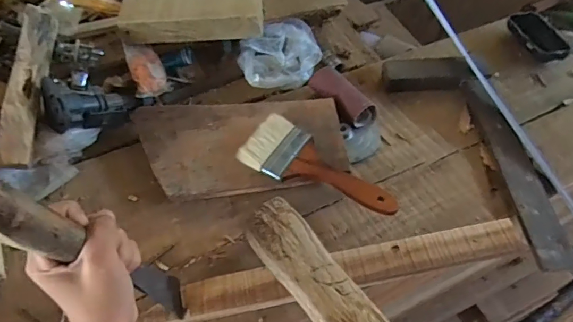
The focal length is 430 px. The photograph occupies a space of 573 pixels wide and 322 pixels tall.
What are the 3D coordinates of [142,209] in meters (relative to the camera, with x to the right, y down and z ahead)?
(-0.165, 0.055, 0.489)

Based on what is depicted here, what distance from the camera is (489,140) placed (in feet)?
1.753

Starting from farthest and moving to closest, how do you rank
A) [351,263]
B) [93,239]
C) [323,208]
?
[323,208] → [351,263] → [93,239]

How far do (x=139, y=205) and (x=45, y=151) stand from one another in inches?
5.42

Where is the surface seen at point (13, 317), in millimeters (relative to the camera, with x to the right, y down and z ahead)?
(-266, 153, 416)

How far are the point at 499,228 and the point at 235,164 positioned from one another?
29.8 centimetres

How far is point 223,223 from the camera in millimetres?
482

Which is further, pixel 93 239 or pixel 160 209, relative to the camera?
pixel 160 209

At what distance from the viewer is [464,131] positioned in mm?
553

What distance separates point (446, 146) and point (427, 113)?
0.065 m

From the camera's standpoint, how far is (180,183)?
49.4 cm

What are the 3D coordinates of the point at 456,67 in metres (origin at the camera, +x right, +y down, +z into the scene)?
(0.243, -0.134, 0.611)

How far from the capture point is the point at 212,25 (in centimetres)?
57.1

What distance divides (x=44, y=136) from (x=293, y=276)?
0.355 meters

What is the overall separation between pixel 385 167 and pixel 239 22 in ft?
0.879

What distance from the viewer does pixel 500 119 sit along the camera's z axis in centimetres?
55.0

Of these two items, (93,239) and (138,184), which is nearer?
(93,239)

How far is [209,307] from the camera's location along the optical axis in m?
0.402

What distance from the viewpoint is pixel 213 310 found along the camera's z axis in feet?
1.319

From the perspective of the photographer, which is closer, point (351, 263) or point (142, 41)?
point (351, 263)

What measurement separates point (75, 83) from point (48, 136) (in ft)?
0.271

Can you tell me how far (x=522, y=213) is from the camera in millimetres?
470

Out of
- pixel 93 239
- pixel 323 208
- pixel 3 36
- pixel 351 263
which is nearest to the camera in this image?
pixel 93 239
